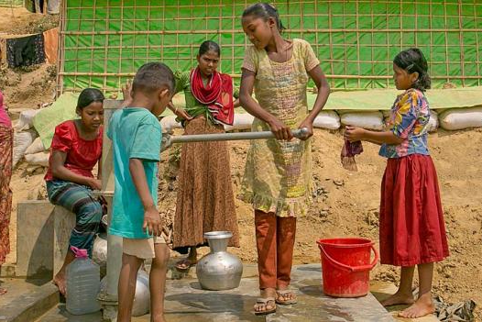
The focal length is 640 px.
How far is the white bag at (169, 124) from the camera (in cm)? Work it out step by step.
Edges: (162, 130), (180, 123)
Actual size ≈ 24.0 cm
Apparent size = √((180 - 162)² + (130 - 123)²) = 19 px
Depth = focal length · actual size / apparent size = 640 · 24.0 / 19 = 808.4 cm
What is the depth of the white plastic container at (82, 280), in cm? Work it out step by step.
Edges: (82, 248), (81, 315)
Actual size ≈ 38.0 cm
Apparent size = √((82 - 81)² + (315 - 248)²) = 67 px
Depth = focal length · actual size / apparent size = 640 · 38.0 / 67 = 363.0 cm
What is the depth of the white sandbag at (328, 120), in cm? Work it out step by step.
Edges: (313, 123), (340, 123)
Actual size ≈ 35.0 cm
Apparent size = 340 - 313 = 27 px
Depth = focal length · actual size / apparent size = 640 · 35.0 / 27 = 829.6 cm
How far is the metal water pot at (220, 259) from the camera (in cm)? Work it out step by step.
Edges: (219, 231), (219, 290)
Actual size ≈ 36.8 cm
Apparent size = 290 - 231 = 59 px
Depth = focal length · actual size / apparent size = 640 · 36.8 / 59 = 399.2 cm
